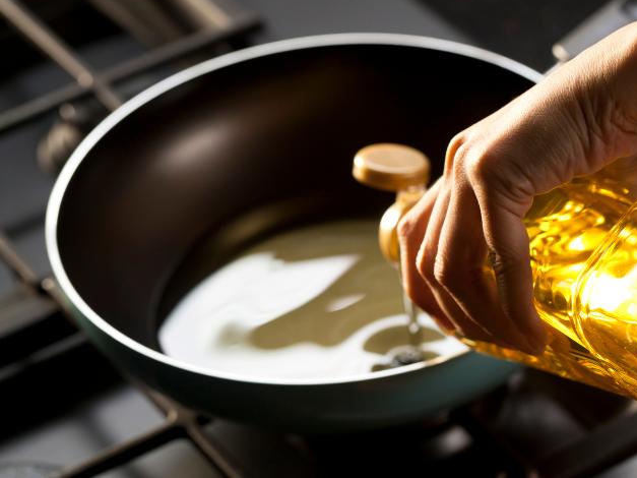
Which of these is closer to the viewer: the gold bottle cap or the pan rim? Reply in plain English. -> The gold bottle cap is closer.
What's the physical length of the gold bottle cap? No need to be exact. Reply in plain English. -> 36 millimeters or so.
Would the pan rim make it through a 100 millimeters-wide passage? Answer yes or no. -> no
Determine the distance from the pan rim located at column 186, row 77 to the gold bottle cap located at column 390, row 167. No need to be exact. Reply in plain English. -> That's roughly 210 millimeters.
